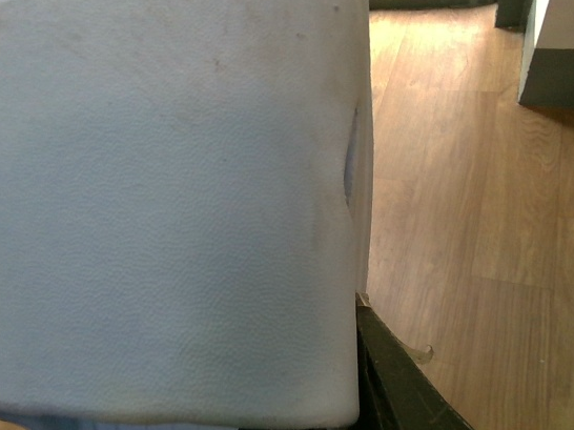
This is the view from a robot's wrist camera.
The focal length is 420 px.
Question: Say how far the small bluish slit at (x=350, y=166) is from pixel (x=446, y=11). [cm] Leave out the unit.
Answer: 93.6

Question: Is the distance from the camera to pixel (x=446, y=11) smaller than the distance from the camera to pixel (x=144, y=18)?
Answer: No

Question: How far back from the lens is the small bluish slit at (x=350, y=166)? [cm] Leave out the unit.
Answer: 7.5

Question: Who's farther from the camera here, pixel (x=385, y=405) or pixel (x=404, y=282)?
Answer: pixel (x=404, y=282)

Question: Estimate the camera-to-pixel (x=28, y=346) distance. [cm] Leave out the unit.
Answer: 6.3

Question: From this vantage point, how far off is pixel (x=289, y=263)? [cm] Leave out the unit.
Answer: 6.4

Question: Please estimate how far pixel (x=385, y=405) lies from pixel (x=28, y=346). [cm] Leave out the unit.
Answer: 5.5

